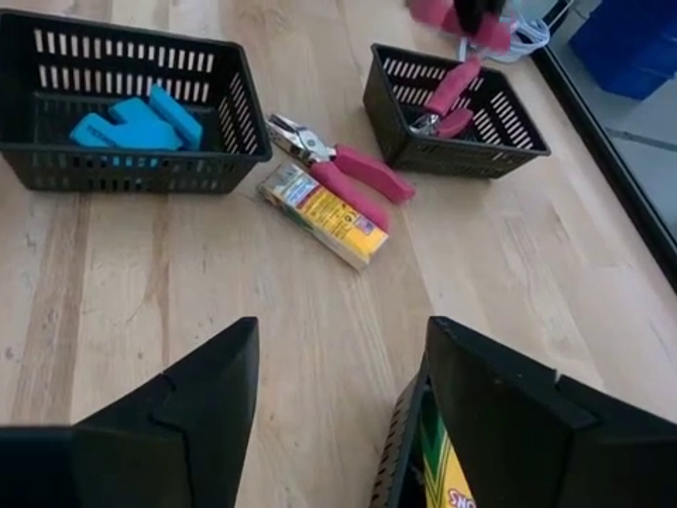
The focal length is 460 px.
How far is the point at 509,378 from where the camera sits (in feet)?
0.247

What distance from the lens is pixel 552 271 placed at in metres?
0.425

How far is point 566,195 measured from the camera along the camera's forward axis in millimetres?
504

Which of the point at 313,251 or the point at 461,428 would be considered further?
the point at 313,251

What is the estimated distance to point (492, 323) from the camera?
1.184 feet

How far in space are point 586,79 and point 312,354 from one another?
3010 mm

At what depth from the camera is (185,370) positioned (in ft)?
0.242

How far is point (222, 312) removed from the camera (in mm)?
273

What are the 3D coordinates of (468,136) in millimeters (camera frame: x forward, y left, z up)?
(479, -131, 120)

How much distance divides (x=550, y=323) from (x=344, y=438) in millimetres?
214

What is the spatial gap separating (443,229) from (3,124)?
1.044ft

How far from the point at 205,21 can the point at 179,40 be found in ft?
0.421

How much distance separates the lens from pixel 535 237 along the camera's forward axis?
440mm

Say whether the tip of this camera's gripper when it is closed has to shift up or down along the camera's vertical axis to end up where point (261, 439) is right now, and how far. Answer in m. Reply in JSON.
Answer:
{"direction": "down", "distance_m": 0.081}

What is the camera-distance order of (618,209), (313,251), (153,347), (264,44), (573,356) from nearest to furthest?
(153,347), (313,251), (573,356), (264,44), (618,209)

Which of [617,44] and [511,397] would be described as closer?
[511,397]

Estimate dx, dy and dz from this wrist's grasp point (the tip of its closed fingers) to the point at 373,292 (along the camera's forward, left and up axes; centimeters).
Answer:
(21.9, -2.2, -0.9)

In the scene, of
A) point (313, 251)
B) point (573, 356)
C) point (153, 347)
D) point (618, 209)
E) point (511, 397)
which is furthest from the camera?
point (618, 209)

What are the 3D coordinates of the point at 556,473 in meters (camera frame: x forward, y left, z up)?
(0.064, -0.029, -0.029)

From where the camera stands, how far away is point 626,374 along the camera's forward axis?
0.392m

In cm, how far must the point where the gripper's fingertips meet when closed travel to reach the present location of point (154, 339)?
17.6

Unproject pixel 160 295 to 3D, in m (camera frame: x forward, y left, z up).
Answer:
(0.262, 0.105, -0.024)

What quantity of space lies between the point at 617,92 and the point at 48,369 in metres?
3.234

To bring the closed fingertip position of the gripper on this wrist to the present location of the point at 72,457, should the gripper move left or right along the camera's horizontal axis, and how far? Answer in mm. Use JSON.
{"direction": "left", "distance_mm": 22}

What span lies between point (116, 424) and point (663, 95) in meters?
3.708

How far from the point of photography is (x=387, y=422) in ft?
0.921

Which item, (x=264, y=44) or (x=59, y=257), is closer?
(x=59, y=257)
